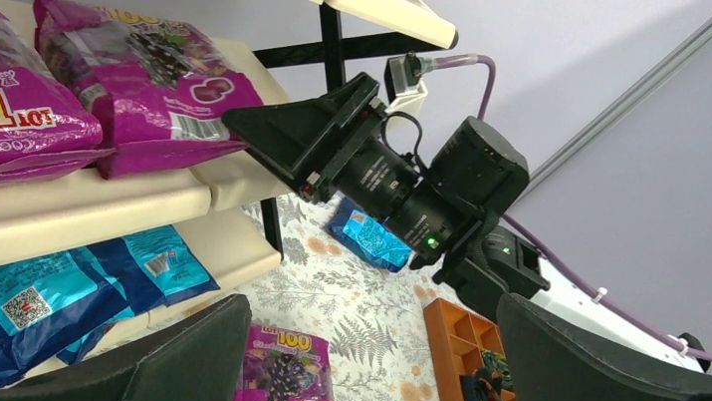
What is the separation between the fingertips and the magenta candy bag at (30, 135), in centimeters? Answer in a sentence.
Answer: The magenta candy bag at (30, 135) is located 22.5 cm from the end effector's fingertips.
